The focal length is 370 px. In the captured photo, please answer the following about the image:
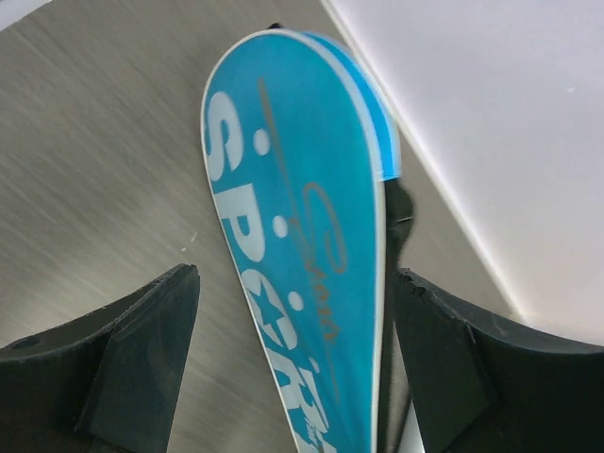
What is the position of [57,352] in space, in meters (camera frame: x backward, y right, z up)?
(-0.064, -0.043, -0.022)

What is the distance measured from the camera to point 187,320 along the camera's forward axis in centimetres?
13.2

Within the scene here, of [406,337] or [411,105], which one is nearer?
[406,337]

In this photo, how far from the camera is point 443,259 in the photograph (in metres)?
0.691

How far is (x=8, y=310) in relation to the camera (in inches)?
12.29

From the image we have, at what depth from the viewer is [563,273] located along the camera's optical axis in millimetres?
710

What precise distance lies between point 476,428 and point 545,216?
671 mm

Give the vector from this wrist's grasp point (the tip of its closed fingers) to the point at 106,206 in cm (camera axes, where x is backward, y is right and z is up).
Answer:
(-20.8, -18.8, 4.0)

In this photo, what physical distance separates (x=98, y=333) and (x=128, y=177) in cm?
32.6

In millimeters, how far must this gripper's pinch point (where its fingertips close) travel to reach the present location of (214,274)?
294

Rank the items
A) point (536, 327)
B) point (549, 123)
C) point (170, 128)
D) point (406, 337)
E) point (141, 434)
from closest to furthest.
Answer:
point (141, 434) → point (406, 337) → point (170, 128) → point (549, 123) → point (536, 327)

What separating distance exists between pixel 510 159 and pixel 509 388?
60.7 cm

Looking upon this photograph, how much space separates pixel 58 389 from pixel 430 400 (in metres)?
0.091

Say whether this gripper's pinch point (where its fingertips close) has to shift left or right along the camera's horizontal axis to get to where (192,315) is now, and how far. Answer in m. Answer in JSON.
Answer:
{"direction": "left", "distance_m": 0.038}

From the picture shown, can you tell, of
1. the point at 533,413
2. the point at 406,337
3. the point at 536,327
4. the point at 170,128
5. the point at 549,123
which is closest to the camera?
the point at 533,413

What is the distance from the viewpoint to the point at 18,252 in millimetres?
317

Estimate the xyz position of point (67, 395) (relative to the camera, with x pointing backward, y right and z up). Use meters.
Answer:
(-0.064, -0.041, -0.029)

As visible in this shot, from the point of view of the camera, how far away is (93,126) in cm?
35.1

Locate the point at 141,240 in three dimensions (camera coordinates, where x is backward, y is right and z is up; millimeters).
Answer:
(-377, -165, -12)

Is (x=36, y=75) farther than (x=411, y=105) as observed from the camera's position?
No

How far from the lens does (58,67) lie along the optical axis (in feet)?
1.097

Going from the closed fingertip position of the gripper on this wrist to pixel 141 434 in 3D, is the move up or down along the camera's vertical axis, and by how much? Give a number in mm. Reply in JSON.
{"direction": "down", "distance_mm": 35}

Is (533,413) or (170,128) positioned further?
(170,128)

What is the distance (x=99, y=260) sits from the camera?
0.354 m

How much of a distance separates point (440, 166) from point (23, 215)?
1.999 feet

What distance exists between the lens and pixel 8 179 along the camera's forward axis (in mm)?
312

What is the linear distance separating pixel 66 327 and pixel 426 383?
0.318ft
